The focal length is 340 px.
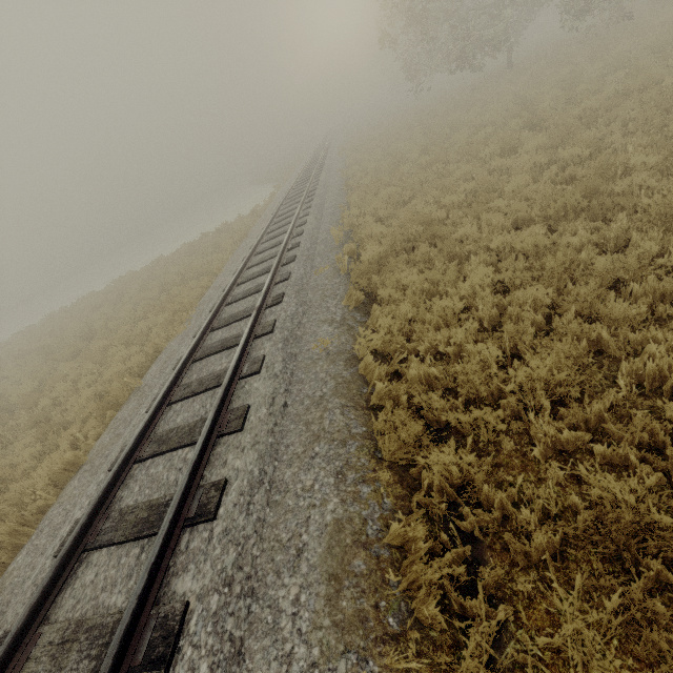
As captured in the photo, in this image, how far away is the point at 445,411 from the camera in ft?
12.8

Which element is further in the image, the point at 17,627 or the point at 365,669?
the point at 17,627

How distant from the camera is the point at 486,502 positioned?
3.23 metres

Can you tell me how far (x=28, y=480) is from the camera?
6.84 m

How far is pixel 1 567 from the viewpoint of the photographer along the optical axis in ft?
17.6

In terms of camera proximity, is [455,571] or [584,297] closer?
[455,571]

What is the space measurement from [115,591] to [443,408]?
4111 mm

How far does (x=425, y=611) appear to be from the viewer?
261 centimetres

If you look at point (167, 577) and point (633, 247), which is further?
point (633, 247)

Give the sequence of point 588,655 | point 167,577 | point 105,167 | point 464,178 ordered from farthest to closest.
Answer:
1. point 105,167
2. point 464,178
3. point 167,577
4. point 588,655

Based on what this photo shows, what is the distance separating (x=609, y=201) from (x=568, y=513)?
583 centimetres

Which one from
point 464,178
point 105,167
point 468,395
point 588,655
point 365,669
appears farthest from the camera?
point 105,167

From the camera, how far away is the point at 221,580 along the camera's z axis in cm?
317

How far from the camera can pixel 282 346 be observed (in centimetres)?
619

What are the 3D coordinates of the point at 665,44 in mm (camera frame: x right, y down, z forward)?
(11383, -10108, 11656)

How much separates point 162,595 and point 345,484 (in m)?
2.05

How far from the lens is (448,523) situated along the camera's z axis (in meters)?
3.35

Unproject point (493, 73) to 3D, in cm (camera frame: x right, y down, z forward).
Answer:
(1123, -1881, 2403)

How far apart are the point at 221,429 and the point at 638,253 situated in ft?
21.1

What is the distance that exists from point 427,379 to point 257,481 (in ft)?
8.41

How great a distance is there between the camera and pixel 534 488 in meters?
3.06

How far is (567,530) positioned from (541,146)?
10.4 m
